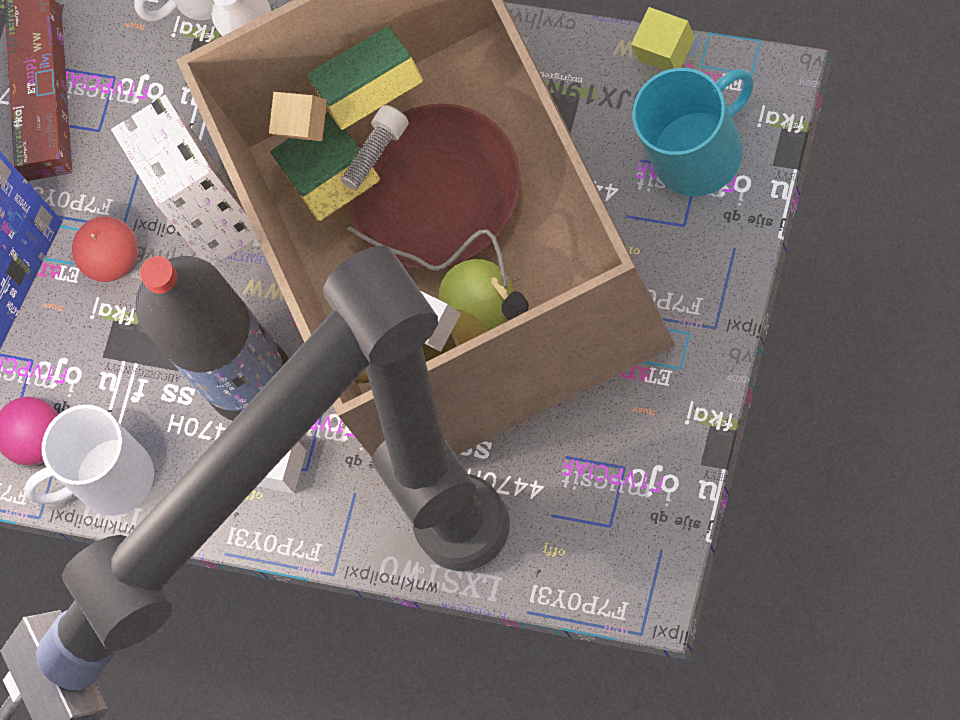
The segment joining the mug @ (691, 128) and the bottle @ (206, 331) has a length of 1.8 ft.
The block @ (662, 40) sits 12.4 ft from the camera.
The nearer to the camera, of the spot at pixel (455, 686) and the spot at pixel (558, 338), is the spot at pixel (558, 338).
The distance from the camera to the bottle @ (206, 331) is 11.7 ft.
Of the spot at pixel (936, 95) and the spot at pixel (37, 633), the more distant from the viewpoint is the spot at pixel (936, 95).
